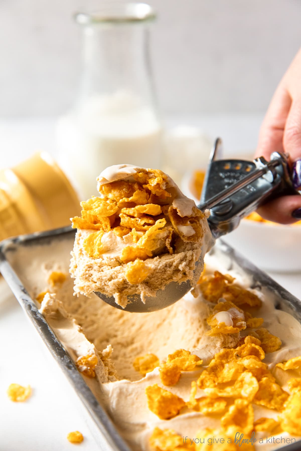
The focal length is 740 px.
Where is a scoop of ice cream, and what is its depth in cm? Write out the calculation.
Pixel: (137, 235)
Endpoints: (73, 277), (191, 200)
Size in the image = √((191 - 73)² + (277 - 200)²) = 141 px
True size ≈ 6.8 cm
Depth = focal length · true size / size in the image = 740 · 6.8 / 141 = 35.7 cm
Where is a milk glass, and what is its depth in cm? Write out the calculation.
Pixel: (112, 97)
Endpoints: (96, 193), (124, 4)
Size in the image = √((124 - 96)² + (193 - 4)²) = 191 px
True size ≈ 15.2 cm
Depth = focal length · true size / size in the image = 740 · 15.2 / 191 = 58.9 cm
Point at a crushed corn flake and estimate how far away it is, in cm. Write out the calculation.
Pixel: (163, 402)
Endpoints: (145, 390), (179, 412)
Size in the image = √((179 - 145)² + (412 - 390)²) = 40 px
True size ≈ 1.8 cm
Depth = focal length · true size / size in the image = 740 · 1.8 / 40 = 33.3 cm
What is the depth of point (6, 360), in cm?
41.9
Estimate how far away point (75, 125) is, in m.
0.588
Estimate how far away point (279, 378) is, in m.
0.349
